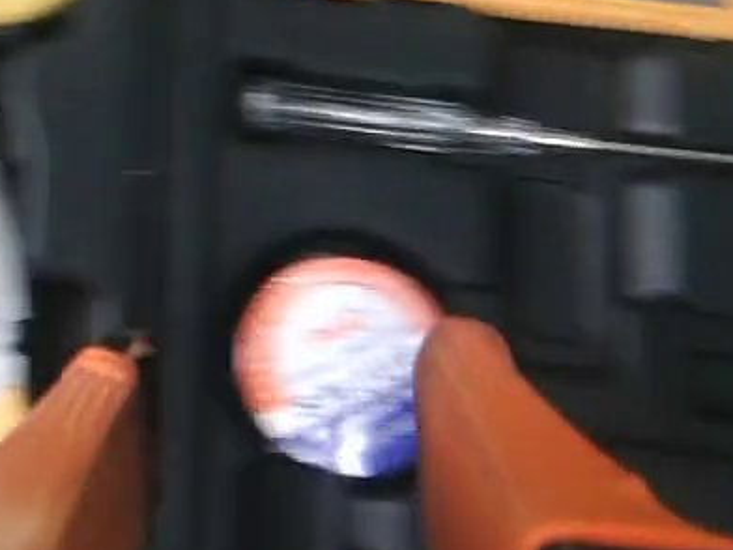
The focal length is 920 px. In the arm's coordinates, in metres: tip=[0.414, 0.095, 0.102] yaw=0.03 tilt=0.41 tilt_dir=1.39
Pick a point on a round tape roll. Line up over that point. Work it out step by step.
Round tape roll: at (331, 332)
Going straight down, the gripper lands at: (254, 307)
Offset right in the picture: about 0.018 m
Offset up in the picture: about -0.005 m
Picture right, in the arm's axes = (cos(yaw), sin(yaw)) = (cos(0.03), sin(0.03)) = (1.000, 0.030)
Picture up, in the arm's axes = (-sin(yaw), cos(yaw)) = (-0.030, 1.000)
Move = offset right * picture right + offset up * picture up = 0.018 * (1.000, 0.030) + (-0.005) * (-0.030, 1.000) = (0.018, -0.004) m
Goal = tip + move = (0.414, 0.095) + (0.018, -0.004) = (0.432, 0.091) m
Length of the move = sqrt(0.018^2 + (-0.004)^2) = 0.018 m
Already lined up (within 0.02 m)? 0.018 < 0.02, so yes
